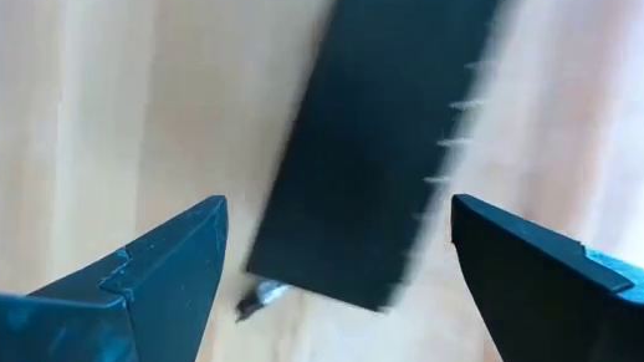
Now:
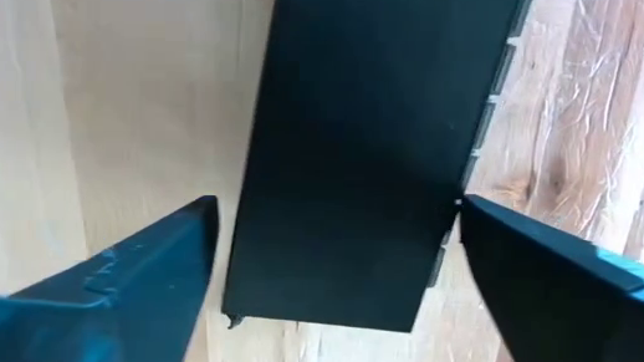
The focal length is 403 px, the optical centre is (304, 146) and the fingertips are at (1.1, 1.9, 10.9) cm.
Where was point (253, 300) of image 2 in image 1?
[275, 267]
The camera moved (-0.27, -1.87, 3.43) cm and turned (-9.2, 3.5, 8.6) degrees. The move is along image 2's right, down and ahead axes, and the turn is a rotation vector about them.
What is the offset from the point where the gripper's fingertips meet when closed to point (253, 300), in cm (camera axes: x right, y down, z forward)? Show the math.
In image 1: (275, 267)
Lens distortion: small
With the camera's turn undone = (275, 267) rotated by (9.2, -3.5, -8.6) degrees = (265, 204)
Disparity in y = 204 - 300 = -96 px
Pixels from centre = 204 - 146 = 58 px
Depth = (focal length × move down - pixels from centre × move ahead) / disparity = (403 × (-1.87) - 58 × 3.43) / (-96) = (-753.61 - 198.94) / (-96) = -952.55 / (-96) = 9.9 cm
Right of the camera = (x - centre x) × depth / focal length = (253 - 304) × 9.9 / 403 = -1.3 cm
Down from the camera = (y - centre y) × depth / focal length = (300 - 146) × 9.9 / 403 = 3.8 cm
Offset = (right, down, depth) - fingertips = (-1.3, 3.8, 9.9) - (1.1, 1.9, 10.9) = (-2.4, 1.9, -1.0) cm
Is that point where the fingertips would close? maybe
